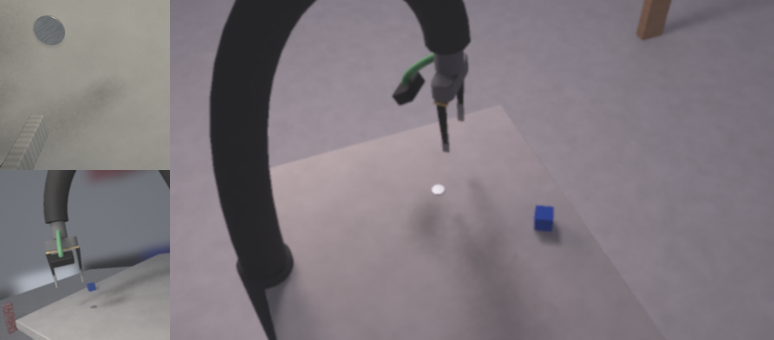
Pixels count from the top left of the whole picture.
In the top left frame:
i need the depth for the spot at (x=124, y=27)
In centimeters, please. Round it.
17
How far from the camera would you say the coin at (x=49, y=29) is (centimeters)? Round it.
18
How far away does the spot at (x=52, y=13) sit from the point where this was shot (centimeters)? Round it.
17
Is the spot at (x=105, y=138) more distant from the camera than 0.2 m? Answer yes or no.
Yes
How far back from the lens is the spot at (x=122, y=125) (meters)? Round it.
0.23
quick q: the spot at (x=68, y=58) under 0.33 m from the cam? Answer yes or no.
Yes
